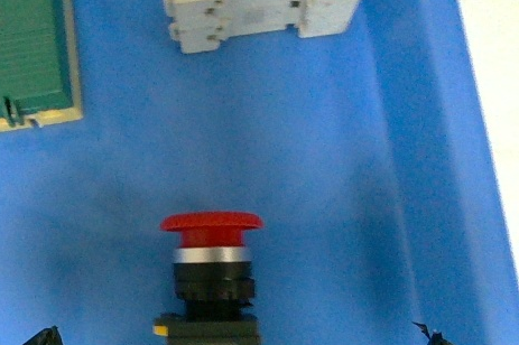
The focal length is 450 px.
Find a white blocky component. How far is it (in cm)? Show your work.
Pixel: (262, 2)
Endpoints: (165, 8), (355, 8)
Size in pixels = 355 - 165 = 190 px
Physical size ≈ 7.7 cm
Depth = focal length × physical size / size in pixels = 450 × 7.7 / 190 = 18.2 cm
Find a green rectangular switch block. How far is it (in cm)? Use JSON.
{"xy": [12, 43], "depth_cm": 17.0}
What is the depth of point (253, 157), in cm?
18.9
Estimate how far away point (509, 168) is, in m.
0.190
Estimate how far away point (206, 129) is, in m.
0.191
